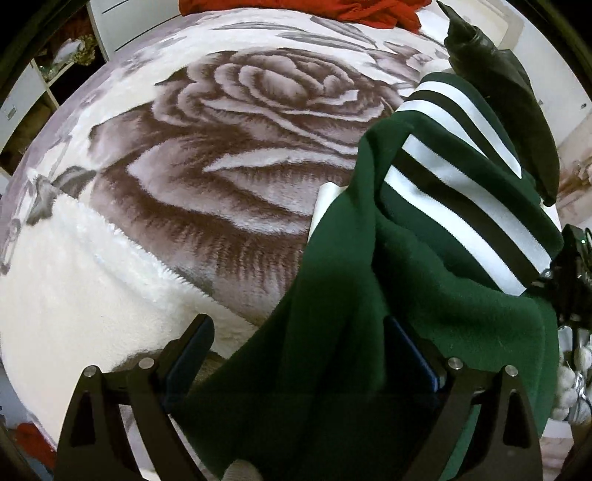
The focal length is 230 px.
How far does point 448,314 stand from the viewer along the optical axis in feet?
0.37

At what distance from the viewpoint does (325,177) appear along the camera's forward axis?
7.63 inches

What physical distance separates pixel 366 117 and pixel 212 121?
177 mm

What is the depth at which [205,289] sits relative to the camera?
150 mm

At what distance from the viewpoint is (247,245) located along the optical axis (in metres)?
0.16

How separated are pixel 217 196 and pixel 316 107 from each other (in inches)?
6.18

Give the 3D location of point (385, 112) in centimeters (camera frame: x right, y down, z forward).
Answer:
(11.7, -18.3, 24.5)

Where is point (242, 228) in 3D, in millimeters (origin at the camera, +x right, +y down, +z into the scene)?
(-42, -16, 167)

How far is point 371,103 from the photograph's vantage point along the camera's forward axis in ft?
0.81

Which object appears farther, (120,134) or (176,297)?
(120,134)

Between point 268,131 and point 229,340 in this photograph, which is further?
point 268,131

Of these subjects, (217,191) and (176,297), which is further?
(217,191)

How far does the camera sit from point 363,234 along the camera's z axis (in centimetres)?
13.7

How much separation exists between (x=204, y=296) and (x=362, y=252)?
100mm

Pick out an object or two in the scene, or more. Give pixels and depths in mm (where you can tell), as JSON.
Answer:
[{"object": "dark green garment", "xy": [340, 296], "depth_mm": 117}, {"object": "red cloth", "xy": [333, 9]}]

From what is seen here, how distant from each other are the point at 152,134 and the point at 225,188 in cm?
12.5

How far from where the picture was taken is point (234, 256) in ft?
0.53

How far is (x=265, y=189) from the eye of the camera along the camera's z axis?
0.592 ft
